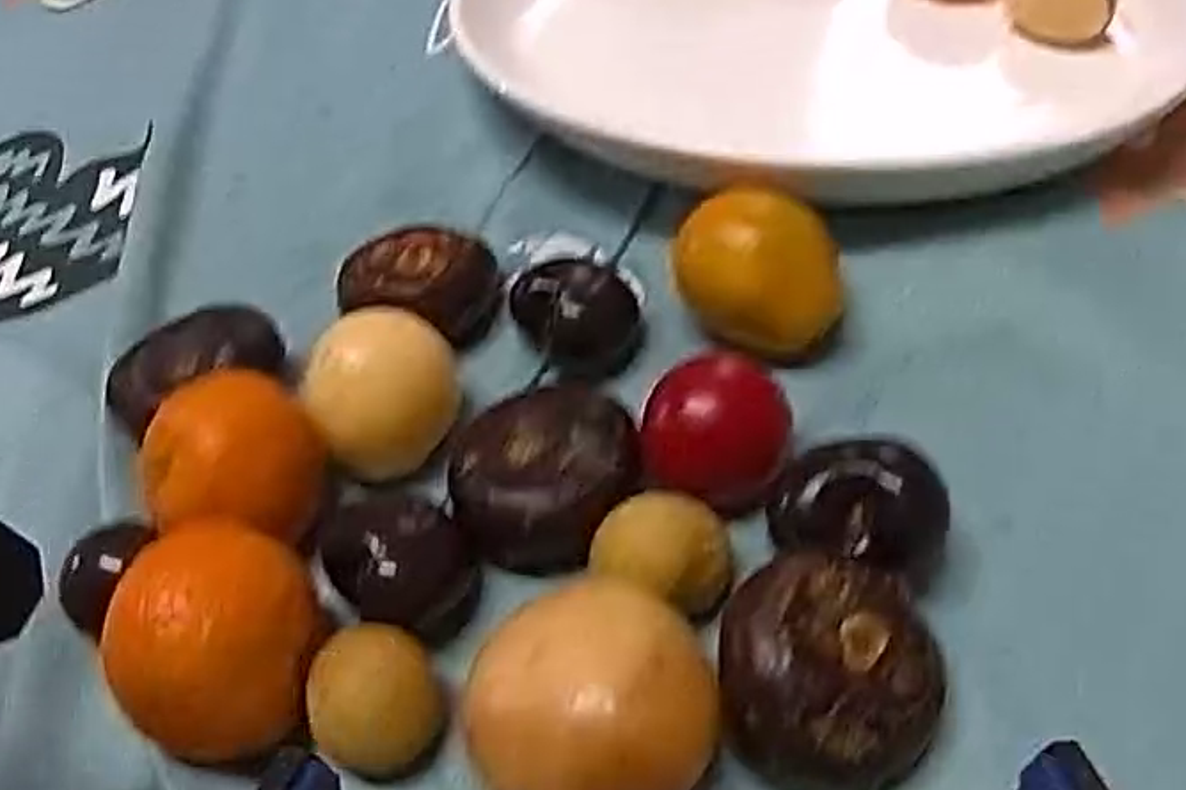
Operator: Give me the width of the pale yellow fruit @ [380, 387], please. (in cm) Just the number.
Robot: 3.5
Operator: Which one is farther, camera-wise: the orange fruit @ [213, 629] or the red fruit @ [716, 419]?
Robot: red fruit
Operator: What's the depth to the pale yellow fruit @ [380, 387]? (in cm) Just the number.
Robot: 23.2
